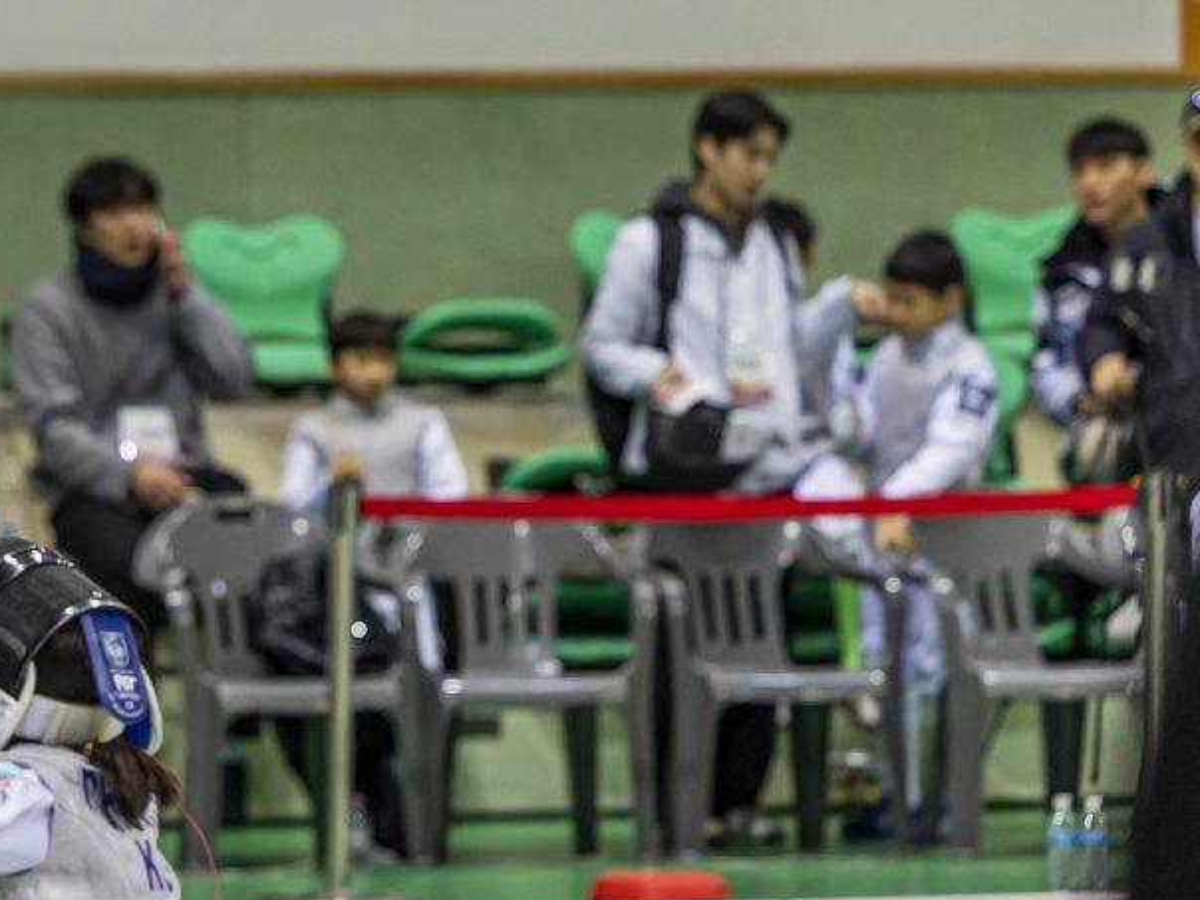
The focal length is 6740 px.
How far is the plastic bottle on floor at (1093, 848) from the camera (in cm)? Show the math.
Edges: (1094, 794), (1096, 891)
Physical size ≈ 24.0 cm
Apparent size = √((1096 - 1094)² + (891 - 794)²) = 97 px
Depth = focal length · physical size / apparent size = 6740 · 24.0 / 97 = 1667.6 cm
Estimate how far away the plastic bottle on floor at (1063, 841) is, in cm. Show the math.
Edges: (1062, 793), (1060, 890)
Physical size ≈ 25.4 cm
Apparent size = √((1062 - 1060)² + (890 - 793)²) = 97 px
Depth = focal length · physical size / apparent size = 6740 · 25.4 / 97 = 1764.9 cm
